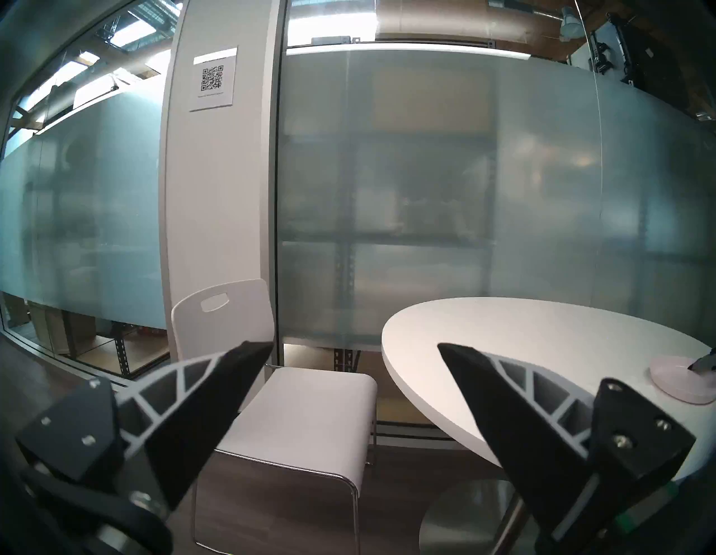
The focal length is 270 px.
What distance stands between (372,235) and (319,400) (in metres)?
0.65

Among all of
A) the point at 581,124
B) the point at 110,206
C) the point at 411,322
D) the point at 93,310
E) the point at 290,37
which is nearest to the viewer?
the point at 411,322

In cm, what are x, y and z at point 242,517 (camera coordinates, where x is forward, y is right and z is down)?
(80.0, -40.0, 84.8)

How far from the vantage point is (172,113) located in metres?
1.07

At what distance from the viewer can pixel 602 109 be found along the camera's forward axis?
0.90m

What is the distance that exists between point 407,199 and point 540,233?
54.8cm

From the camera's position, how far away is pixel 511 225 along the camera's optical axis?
1.04 meters

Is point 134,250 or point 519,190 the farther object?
point 134,250

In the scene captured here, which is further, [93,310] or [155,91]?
[93,310]

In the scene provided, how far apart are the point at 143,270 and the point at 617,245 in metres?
2.23

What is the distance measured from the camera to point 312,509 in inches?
34.16

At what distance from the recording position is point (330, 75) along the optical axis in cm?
103.5

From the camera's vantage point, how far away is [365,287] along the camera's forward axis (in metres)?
1.16

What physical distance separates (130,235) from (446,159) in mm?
1557

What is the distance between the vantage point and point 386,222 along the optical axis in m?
1.10

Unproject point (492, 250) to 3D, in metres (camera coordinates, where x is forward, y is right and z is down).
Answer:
(1.062, 0.544, -0.103)

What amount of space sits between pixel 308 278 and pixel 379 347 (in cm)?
43.4

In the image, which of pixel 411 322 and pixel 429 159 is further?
pixel 429 159

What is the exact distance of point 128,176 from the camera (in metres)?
1.21

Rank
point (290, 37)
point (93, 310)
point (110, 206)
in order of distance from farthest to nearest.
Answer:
point (93, 310) > point (110, 206) > point (290, 37)

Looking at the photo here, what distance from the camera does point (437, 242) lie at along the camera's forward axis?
1.09 m

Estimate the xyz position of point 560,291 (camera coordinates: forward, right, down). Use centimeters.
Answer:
(104.5, 84.6, 6.5)

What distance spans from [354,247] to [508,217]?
2.054 feet
